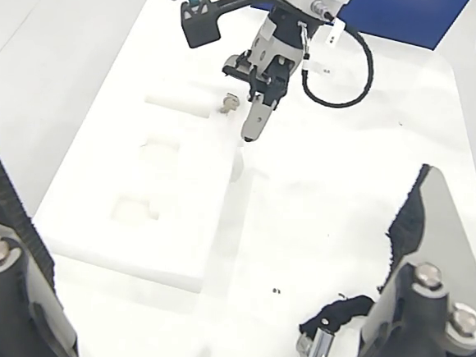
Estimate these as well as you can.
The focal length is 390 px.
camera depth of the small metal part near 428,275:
3.3 inches
